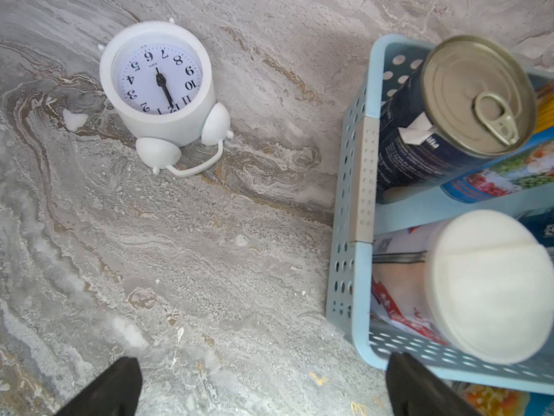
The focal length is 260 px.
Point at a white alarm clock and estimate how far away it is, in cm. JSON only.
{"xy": [154, 66], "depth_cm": 22.1}
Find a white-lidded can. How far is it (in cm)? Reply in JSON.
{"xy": [466, 286], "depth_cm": 11.9}
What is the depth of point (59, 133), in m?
0.229
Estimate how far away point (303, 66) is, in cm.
27.0
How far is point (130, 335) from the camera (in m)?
0.209
